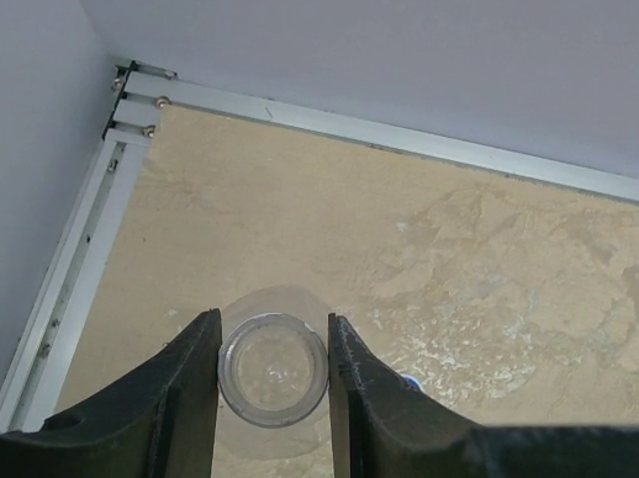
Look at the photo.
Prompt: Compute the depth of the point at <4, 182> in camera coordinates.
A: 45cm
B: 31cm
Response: B

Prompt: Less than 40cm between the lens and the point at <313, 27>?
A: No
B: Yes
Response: B

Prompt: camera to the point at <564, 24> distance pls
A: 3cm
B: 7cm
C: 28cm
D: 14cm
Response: C

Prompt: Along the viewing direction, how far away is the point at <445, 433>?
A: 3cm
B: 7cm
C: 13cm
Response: B

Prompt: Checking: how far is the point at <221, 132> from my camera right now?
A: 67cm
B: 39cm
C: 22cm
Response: B

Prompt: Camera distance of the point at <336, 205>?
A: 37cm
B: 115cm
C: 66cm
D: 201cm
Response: A

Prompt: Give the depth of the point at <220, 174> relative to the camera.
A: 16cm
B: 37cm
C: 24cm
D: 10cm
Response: B

